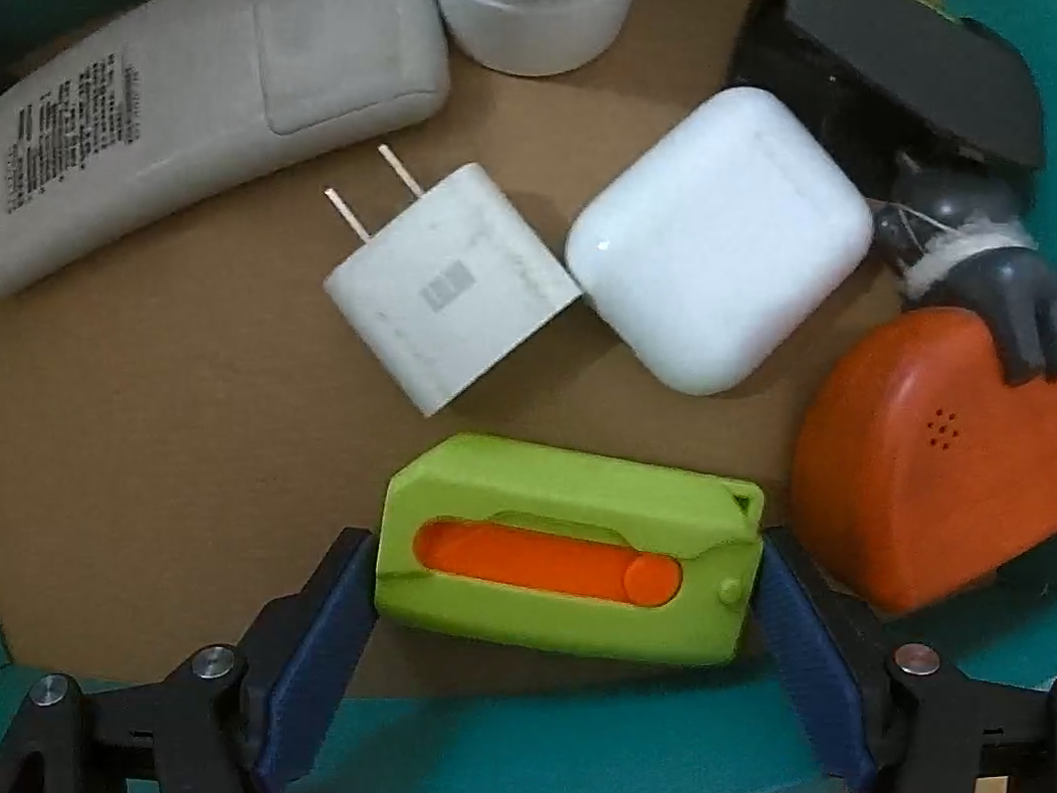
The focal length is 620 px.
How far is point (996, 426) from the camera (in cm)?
8.8
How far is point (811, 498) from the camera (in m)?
0.111
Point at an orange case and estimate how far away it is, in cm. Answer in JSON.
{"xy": [930, 468], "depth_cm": 8.8}
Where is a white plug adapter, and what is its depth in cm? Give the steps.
Location: (456, 282)
Edge pixels: (351, 325), (507, 199)
Size in pixels = √((507 − 351)² + (325 − 199)²) = 201 px
Actual size ≈ 3.3 cm
Distance = focal length × actual size / size in pixels = 620 × 3.3 / 201 = 10.2 cm
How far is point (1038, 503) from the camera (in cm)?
8.9
